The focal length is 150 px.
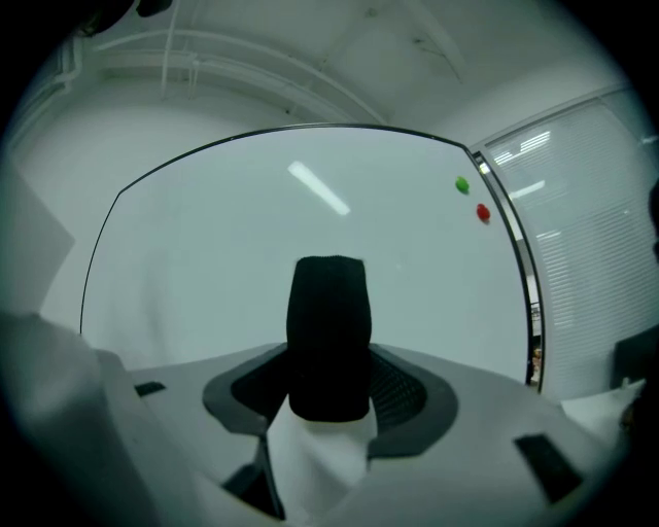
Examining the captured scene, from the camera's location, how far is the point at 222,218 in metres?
0.190

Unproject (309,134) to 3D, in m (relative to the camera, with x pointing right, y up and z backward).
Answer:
(-0.042, 0.255, -0.251)

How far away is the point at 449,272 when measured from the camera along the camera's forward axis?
0.539ft

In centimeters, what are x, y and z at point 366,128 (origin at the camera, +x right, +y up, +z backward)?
(7.4, 28.5, -26.0)

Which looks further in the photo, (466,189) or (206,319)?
(466,189)

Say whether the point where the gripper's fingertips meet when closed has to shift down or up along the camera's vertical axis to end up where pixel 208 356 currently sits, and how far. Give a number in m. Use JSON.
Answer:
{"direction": "down", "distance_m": 0.053}

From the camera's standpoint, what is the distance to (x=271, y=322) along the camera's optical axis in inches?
5.87

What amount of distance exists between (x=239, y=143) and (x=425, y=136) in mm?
412

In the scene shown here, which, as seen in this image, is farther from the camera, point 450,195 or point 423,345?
point 450,195

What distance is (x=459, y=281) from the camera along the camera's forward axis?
16.0 cm

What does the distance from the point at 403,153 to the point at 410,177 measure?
0.066 m

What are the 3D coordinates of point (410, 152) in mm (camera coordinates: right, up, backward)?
(148, 208, -235)

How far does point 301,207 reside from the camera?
19.2 cm

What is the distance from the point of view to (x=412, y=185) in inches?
8.12

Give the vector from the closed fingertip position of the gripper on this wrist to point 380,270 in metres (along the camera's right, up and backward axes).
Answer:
(0.062, 0.046, -0.059)

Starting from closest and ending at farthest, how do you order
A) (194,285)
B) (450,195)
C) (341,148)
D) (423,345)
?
(423,345), (194,285), (450,195), (341,148)

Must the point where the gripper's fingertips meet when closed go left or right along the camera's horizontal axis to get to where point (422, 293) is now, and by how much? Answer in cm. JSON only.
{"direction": "right", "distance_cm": 11.0}

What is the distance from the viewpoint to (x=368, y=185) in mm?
204

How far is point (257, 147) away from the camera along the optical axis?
0.242 meters

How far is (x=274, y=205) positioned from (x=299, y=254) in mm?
82

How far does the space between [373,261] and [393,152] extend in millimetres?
217

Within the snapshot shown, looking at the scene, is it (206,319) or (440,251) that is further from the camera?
(440,251)

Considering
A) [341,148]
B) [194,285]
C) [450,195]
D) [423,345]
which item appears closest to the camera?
[423,345]

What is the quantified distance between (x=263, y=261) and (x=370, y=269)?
0.121 meters

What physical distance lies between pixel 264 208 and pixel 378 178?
17.0 cm

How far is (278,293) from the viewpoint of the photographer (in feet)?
0.519

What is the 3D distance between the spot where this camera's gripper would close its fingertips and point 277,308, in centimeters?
6.8
